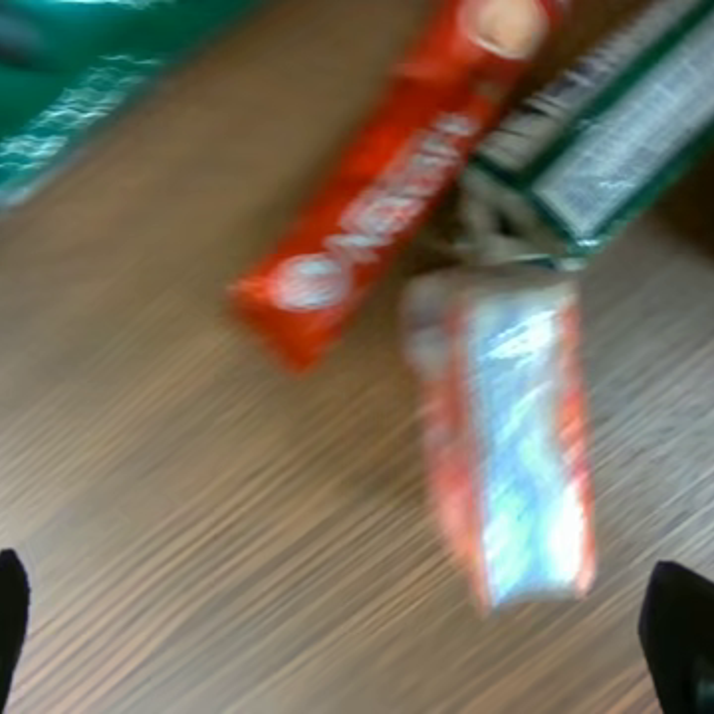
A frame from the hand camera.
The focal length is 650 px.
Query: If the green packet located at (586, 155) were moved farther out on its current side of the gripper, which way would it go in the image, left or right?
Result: Right
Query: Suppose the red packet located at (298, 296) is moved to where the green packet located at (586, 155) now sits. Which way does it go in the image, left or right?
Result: Right
